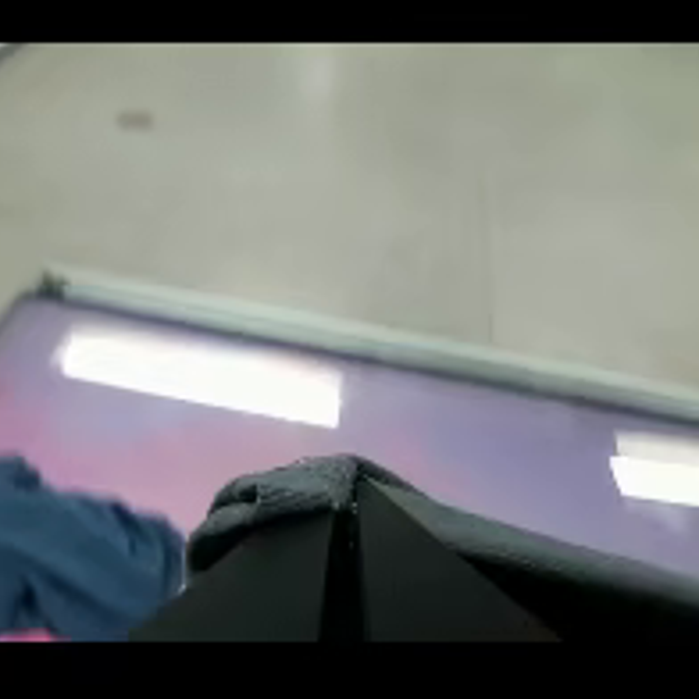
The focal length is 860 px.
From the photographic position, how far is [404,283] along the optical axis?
4.102ft

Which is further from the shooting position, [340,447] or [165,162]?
[165,162]

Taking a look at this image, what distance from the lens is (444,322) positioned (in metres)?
1.189

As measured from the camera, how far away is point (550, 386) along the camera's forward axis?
3.672ft

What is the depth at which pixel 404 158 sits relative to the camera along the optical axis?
5.095ft

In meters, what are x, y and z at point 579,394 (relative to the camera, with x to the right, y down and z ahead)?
(0.298, 0.058, 1.117)

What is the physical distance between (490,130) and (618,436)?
829mm

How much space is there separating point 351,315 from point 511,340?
0.728 ft

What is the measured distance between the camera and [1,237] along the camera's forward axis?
3.945ft

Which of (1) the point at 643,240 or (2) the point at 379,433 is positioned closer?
(2) the point at 379,433

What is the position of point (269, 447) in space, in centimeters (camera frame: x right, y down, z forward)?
(-9.0, 11.0, 96.2)

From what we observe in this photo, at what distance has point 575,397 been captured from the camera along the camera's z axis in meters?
1.112

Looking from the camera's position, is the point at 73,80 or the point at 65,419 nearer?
the point at 65,419

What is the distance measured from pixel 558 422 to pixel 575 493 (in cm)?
11.7

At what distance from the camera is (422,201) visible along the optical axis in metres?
1.442

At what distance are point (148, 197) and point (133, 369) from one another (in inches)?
16.01

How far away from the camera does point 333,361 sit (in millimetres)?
1097

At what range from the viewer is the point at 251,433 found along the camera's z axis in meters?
0.975

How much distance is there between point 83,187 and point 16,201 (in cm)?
10.9

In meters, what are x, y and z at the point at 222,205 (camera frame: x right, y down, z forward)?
(-0.200, -0.229, 1.354)

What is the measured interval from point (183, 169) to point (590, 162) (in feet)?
2.502
